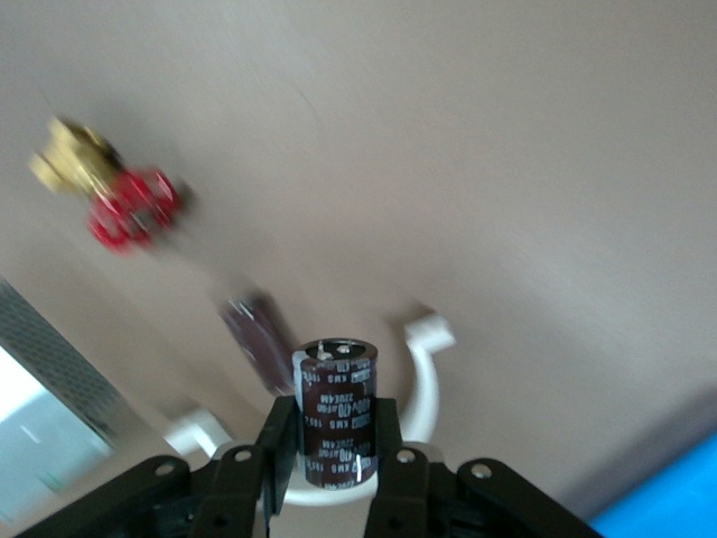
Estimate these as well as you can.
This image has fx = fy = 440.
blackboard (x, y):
not in the image
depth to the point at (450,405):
31.0 centimetres
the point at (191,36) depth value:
24.3 centimetres
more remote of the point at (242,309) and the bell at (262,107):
no bell in this image
